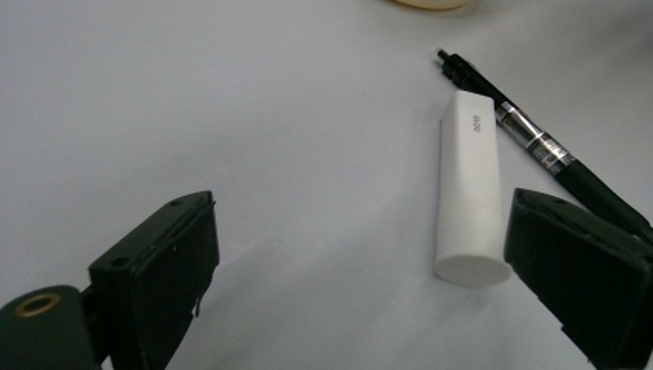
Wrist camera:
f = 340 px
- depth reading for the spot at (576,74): 0.217 meters
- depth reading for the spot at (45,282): 0.109 meters
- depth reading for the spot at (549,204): 0.077 meters
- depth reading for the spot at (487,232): 0.114 meters
